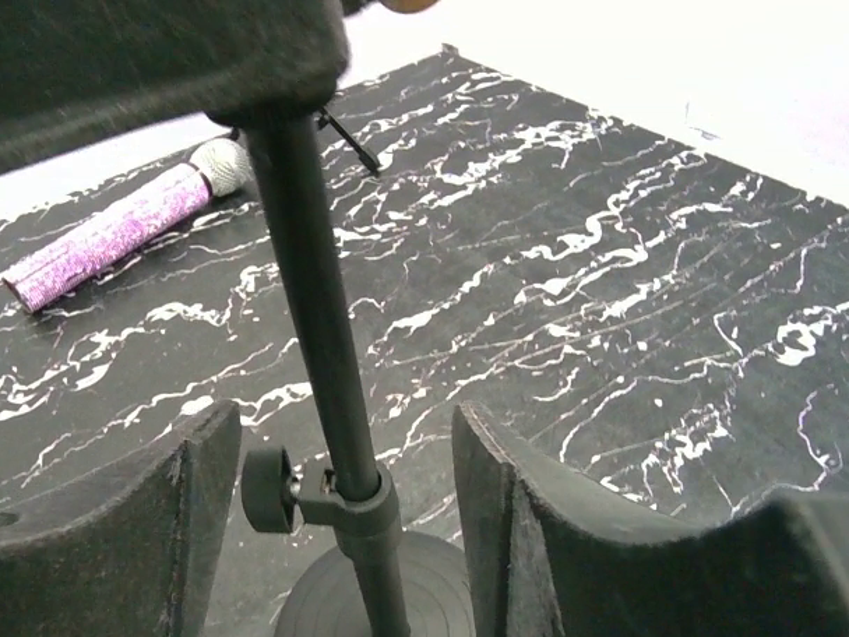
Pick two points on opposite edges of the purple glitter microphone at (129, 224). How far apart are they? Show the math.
Real span ≈ 3.9 cm
Edge pixels: (116, 203), (141, 243)
Span in pixels = √((141 - 116)² + (243 - 203)²) = 47 px
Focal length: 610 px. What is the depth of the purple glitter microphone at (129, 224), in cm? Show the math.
Depth = focal length · real span / span in pixels = 610 · 3.9 / 47 = 50.6 cm
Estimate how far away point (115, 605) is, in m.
0.076
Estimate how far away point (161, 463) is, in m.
0.098
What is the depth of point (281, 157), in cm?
9.3
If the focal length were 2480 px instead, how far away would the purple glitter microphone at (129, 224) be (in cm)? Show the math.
Depth = focal length · real span / span in pixels = 2480 · 3.9 / 47 = 205.8 cm
